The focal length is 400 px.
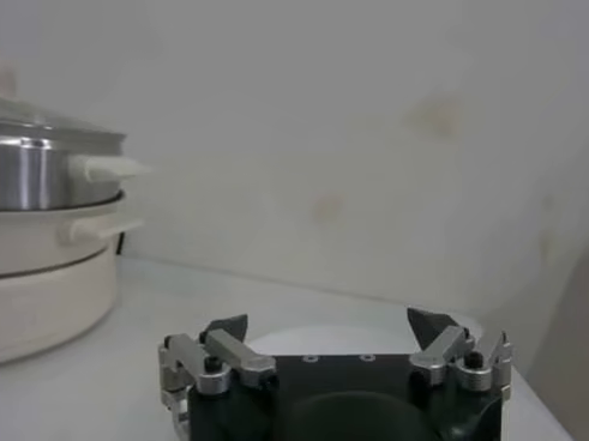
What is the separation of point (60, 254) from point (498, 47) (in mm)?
621

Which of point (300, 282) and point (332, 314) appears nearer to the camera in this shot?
point (332, 314)

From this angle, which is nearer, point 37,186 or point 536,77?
point 37,186

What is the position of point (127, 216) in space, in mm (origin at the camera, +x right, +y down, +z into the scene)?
(-174, -4, 420)

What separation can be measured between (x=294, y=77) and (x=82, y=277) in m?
0.410

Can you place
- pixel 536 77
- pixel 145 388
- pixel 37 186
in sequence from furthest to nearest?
pixel 536 77 > pixel 145 388 > pixel 37 186

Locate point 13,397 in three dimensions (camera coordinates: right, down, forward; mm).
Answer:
(-236, 149, 337)

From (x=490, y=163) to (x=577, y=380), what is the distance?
41.8 cm

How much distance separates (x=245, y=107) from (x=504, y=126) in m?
0.403

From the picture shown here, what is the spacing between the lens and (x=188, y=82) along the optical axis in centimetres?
64.1

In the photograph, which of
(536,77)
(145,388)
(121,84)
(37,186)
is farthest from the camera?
(121,84)

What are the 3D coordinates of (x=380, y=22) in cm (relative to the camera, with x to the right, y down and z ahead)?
(12.8, -29.2, 57.9)

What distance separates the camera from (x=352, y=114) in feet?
2.021

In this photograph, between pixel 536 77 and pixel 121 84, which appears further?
pixel 121 84

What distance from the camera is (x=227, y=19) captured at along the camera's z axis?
0.608m

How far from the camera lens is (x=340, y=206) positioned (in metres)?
0.651

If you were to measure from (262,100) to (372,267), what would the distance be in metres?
0.329

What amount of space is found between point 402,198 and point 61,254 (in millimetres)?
475

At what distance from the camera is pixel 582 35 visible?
21.64 inches

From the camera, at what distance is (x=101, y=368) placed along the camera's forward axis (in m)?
0.391

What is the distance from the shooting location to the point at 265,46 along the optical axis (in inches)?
23.99

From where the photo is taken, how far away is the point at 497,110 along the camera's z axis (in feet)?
1.925

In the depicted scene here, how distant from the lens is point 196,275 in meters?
0.671
